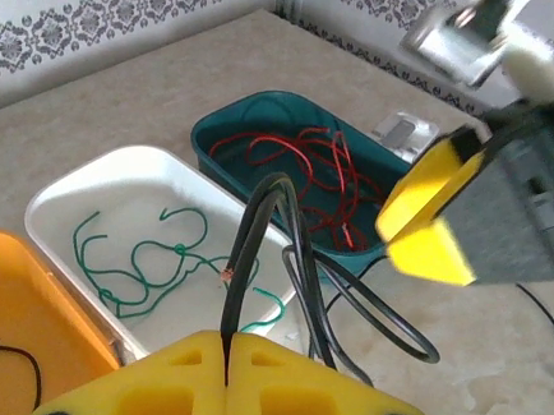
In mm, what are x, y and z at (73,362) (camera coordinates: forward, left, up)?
(408, 169, -129)

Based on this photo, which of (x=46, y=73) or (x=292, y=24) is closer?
(x=46, y=73)

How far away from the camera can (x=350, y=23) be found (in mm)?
884

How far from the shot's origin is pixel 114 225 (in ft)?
1.683

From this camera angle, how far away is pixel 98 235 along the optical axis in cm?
49.9

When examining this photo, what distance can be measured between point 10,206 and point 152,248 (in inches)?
6.73

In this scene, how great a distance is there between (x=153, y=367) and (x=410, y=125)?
625 mm

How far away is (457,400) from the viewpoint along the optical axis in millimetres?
435

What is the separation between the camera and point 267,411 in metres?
0.073

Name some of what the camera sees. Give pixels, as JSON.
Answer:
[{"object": "black cable", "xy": [257, 238]}]

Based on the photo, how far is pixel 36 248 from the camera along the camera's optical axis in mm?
479

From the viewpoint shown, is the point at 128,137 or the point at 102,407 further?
the point at 128,137

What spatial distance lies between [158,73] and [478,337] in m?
0.537

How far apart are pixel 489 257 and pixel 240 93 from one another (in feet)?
1.766

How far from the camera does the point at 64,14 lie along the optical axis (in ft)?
2.113

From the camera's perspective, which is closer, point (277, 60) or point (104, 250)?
point (104, 250)

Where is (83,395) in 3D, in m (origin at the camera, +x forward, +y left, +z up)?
(0.068, 0.027, -0.026)

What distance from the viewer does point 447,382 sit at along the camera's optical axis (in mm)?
445
